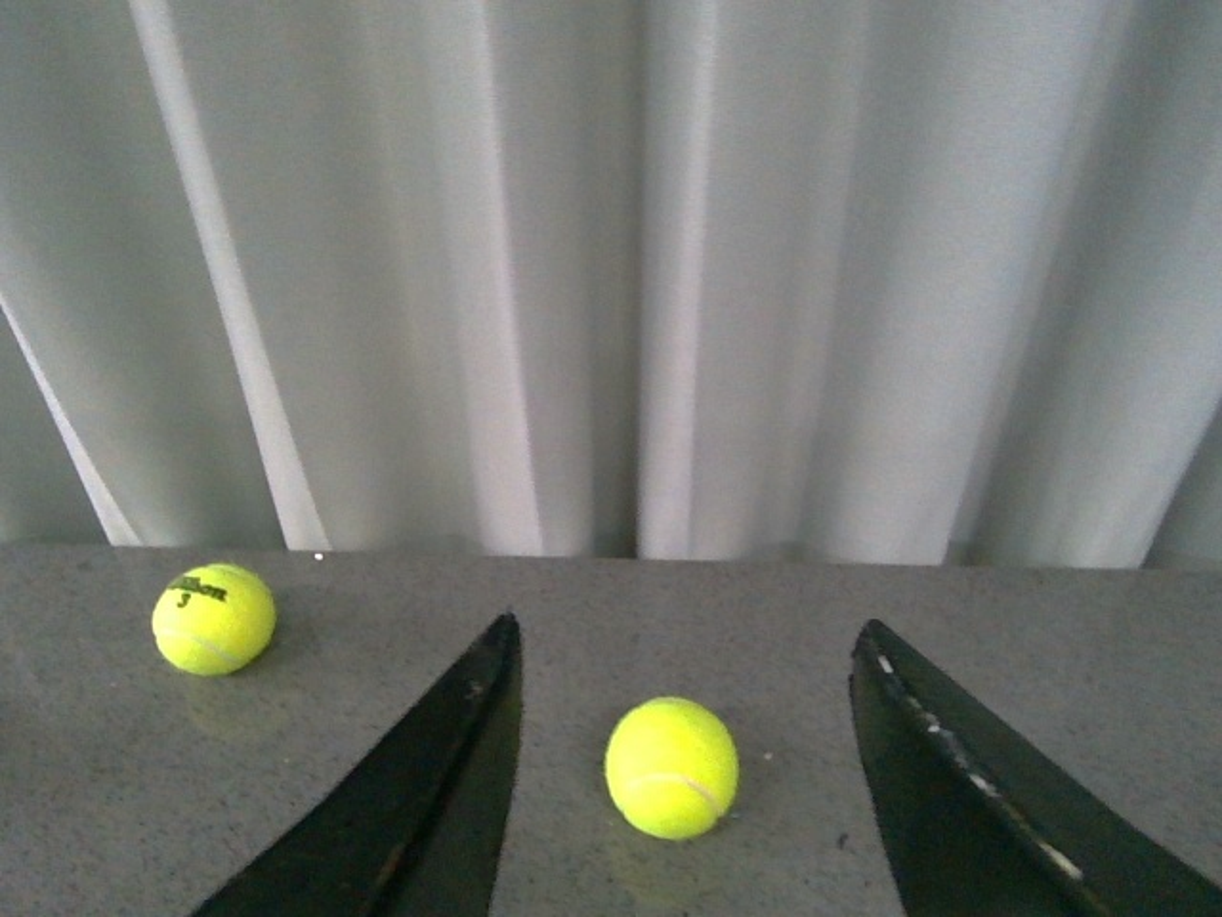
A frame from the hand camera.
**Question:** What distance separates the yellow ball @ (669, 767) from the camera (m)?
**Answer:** about 0.360m

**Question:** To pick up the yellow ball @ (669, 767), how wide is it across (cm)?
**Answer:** about 6.7cm

